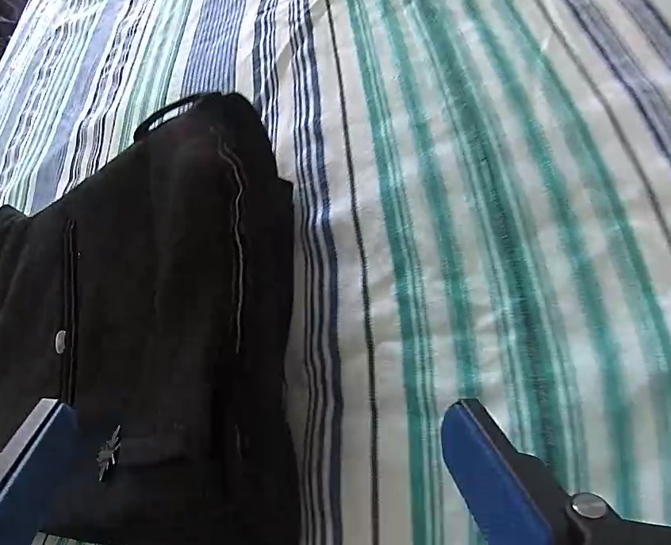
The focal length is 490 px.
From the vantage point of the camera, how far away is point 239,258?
0.569ft

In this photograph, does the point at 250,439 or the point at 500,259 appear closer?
the point at 250,439

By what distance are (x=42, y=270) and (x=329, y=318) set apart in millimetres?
161

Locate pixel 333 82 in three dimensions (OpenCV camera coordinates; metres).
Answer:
(0.001, -0.106, 0.262)

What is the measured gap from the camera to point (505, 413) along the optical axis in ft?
0.508

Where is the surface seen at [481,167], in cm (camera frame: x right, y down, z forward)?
(6.2, -4.3, 19.8)

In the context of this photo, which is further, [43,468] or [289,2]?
[289,2]

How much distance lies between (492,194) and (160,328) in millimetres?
139

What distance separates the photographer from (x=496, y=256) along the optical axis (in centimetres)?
18.0

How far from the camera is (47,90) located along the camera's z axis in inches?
20.96

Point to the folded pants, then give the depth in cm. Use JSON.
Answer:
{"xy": [136, 342], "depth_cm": 17.7}

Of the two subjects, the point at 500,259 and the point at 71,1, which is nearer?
the point at 500,259

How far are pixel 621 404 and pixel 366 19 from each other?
0.250 m

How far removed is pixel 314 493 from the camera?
172 mm

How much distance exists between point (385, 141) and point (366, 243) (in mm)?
54

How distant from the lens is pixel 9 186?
1.517 ft

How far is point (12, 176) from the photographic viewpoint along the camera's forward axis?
0.475 m

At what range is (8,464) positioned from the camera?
2.80 inches
